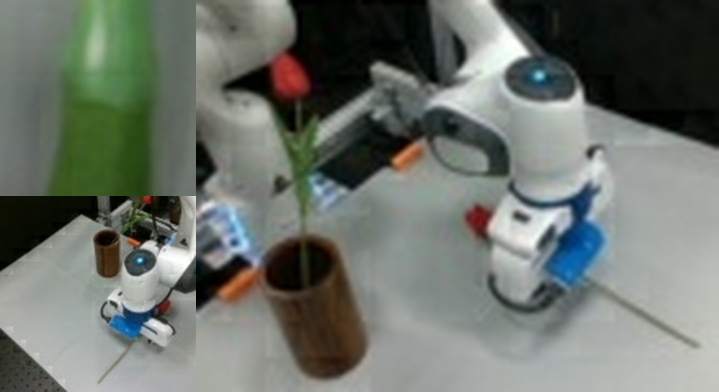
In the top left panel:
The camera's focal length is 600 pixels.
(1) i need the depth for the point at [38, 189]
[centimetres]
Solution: 7.9 centimetres
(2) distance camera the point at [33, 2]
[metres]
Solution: 0.070 metres
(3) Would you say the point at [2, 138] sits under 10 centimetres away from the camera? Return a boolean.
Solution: true
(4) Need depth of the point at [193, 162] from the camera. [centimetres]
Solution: 7.6 centimetres
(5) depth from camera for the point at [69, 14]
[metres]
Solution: 0.070 metres
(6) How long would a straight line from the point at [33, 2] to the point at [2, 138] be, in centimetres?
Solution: 1.8 centimetres
